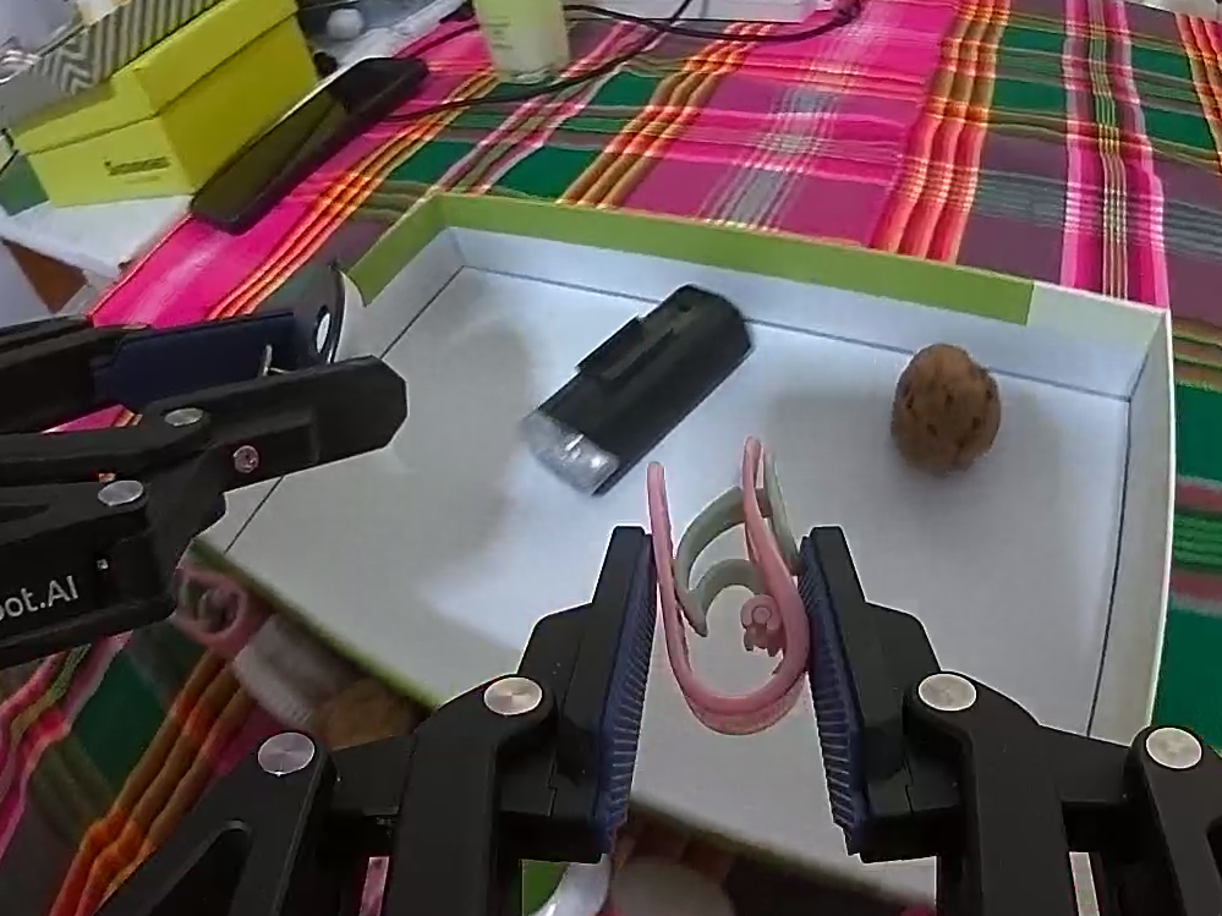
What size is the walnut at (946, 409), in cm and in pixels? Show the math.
True span ≈ 3.2 cm
Endpoints: (925, 473), (966, 352)
Span in pixels = √((966 - 925)² + (473 - 352)²) = 128 px
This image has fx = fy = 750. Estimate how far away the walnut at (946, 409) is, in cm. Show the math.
Depth = focal length × true span / span in pixels = 750 × 3.2 / 128 = 18.8 cm
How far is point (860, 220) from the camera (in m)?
0.264
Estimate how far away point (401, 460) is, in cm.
21.2
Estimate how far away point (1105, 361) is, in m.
0.186
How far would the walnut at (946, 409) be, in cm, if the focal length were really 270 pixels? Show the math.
Depth = focal length × true span / span in pixels = 270 × 3.2 / 128 = 6.8 cm
